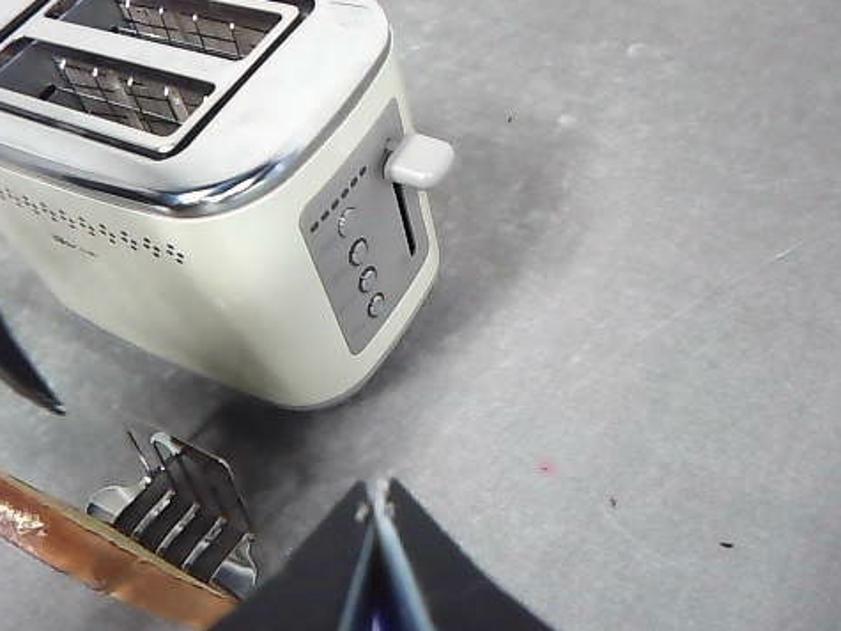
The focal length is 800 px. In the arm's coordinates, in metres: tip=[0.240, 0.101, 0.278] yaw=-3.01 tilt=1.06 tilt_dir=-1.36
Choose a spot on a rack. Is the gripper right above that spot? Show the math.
Rack: pixel (177, 498)
Spot straight below the gripper: below the image
Gap right in the image ~ -0.146 m
Gap up in the image ~ 0.154 m
Image right, in the arm's axes = (cos(yaw), sin(yaw)) = (cos(-3.01), sin(-3.01)) = (-0.991, -0.131)
Image up, in the arm's axes = (-sin(yaw), cos(yaw)) = (0.131, -0.991)
Move = gap right * image right + gap up * image up = -0.146 * (-0.991, -0.131) + 0.154 * (0.131, -0.991) = (0.165, -0.133) m
Target = tip + move = (0.240, 0.101) + (0.165, -0.133) = (0.405, -0.032) m
Distance to move = sqrt(0.165**2 + (-0.133)**2) = 0.212 m
Lined up (within 0.02 m)? 0.212 >= 0.02, so no
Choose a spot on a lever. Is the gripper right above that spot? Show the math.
Lever: pixel (422, 160)
Spot straight below the gripper: below the image
Gap right in the image ~ 0.004 m
Gap up in the image ~ 0.241 m
Image right, in the arm's axes = (cos(yaw), sin(yaw)) = (cos(-3.01), sin(-3.01)) = (-0.991, -0.131)
Image up, in the arm's axes = (-sin(yaw), cos(yaw)) = (0.131, -0.991)
Move = gap right * image right + gap up * image up = 0.004 * (-0.991, -0.131) + 0.241 * (0.131, -0.991) = (0.028, -0.239) m
Target = tip + move = (0.240, 0.101) + (0.028, -0.239) = (0.268, -0.138) m
Distance to move = sqrt(0.028**2 + (-0.239)**2) = 0.241 m
Lined up (within 0.02 m)? 0.241 >= 0.02, so no
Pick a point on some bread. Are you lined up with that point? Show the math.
Bread: pixel (61, 536)
Spot straight below the gripper: below the image
Gap right in the image ~ -0.130 m
Gap up in the image ~ 0.070 m
Image right, in the arm's axes = (cos(yaw), sin(yaw)) = (cos(-3.01), sin(-3.01)) = (-0.991, -0.131)
Image up, in the arm's axes = (-sin(yaw), cos(yaw)) = (0.131, -0.991)
Move = gap right * image right + gap up * image up = -0.130 * (-0.991, -0.131) + 0.070 * (0.131, -0.991) = (0.138, -0.052) m
Target = tip + move = (0.240, 0.101) + (0.138, -0.052) = (0.378, 0.049) m
Distance to move = sqrt(0.138**2 + (-0.052)**2) = 0.147 m
Lined up (within 0.02 m)? 0.147 >= 0.02, so no
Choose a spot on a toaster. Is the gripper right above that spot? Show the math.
Toaster: pixel (185, 156)
Spot straight below the gripper: below the image
Gap right in the image ~ -0.091 m
Gap up in the image ~ 0.210 m
Image right, in the arm's axes = (cos(yaw), sin(yaw)) = (cos(-3.01), sin(-3.01)) = (-0.991, -0.131)
Image up, in the arm's axes = (-sin(yaw), cos(yaw)) = (0.131, -0.991)
Move = gap right * image right + gap up * image up = -0.091 * (-0.991, -0.131) + 0.210 * (0.131, -0.991) = (0.118, -0.196) m
Target = tip + move = (0.240, 0.101) + (0.118, -0.196) = (0.358, -0.095) m
Distance to move = sqrt(0.118**2 + (-0.196)**2) = 0.229 m
Lined up (within 0.02 m)? 0.229 >= 0.02, so no
